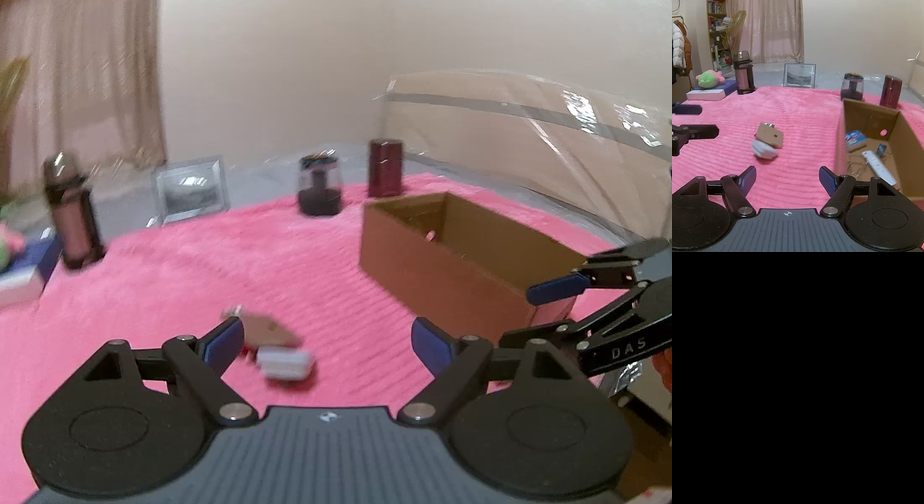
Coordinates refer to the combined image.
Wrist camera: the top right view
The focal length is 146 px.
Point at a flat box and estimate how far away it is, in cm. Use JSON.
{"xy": [710, 93], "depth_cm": 81.8}
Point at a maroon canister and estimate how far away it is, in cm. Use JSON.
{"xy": [891, 91], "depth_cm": 60.5}
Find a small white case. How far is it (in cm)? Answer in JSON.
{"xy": [765, 150], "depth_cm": 38.0}
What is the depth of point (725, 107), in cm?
73.9
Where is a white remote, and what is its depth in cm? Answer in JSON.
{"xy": [878, 168], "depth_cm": 33.5}
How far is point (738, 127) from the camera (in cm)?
56.1
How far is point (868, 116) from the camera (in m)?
0.419
